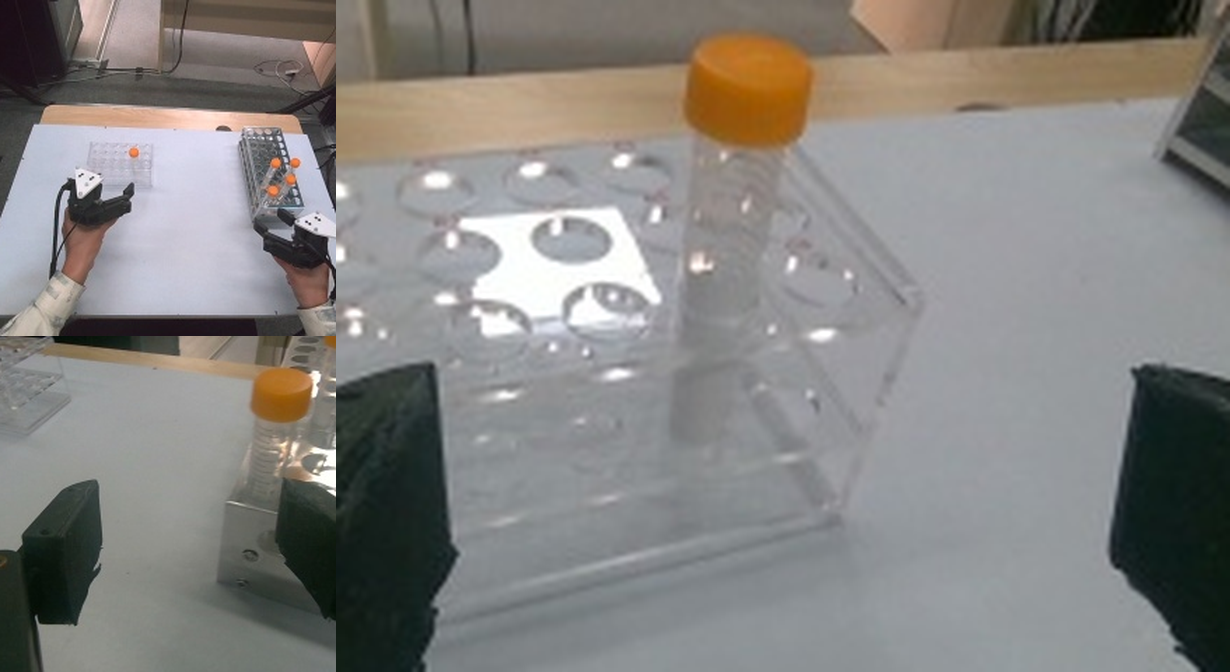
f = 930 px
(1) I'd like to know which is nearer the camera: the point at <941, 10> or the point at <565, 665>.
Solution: point at <565, 665>
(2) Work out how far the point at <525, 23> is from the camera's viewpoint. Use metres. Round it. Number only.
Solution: 2.03
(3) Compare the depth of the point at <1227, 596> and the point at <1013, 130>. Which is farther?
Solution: point at <1013, 130>
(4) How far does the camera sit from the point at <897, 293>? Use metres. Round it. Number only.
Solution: 0.20
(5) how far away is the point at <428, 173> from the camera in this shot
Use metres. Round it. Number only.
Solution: 0.21
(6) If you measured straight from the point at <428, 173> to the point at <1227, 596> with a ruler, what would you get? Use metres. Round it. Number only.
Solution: 0.18
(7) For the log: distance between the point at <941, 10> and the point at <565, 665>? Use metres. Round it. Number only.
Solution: 2.02
